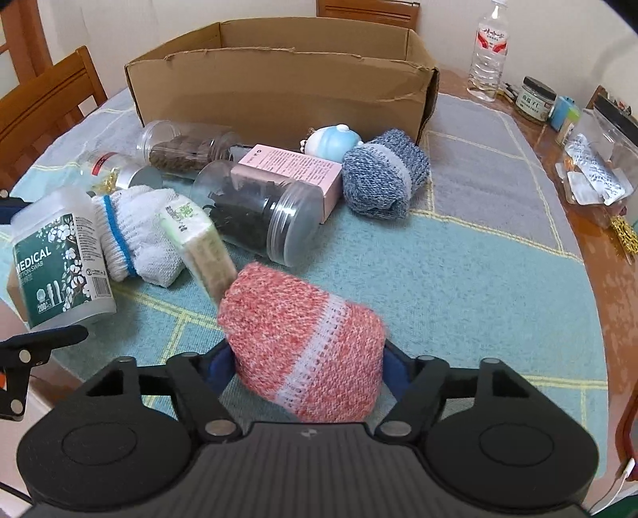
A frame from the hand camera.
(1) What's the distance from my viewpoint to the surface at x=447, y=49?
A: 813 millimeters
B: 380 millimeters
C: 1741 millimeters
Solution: A
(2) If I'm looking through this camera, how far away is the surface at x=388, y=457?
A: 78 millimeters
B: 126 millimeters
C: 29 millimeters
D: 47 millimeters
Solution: D
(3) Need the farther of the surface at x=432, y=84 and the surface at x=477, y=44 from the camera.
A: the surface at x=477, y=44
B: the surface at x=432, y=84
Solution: A
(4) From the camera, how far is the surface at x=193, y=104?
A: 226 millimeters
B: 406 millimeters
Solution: A
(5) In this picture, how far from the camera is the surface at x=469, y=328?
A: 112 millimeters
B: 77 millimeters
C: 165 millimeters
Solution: C
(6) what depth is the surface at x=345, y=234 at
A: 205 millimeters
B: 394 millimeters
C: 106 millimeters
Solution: A
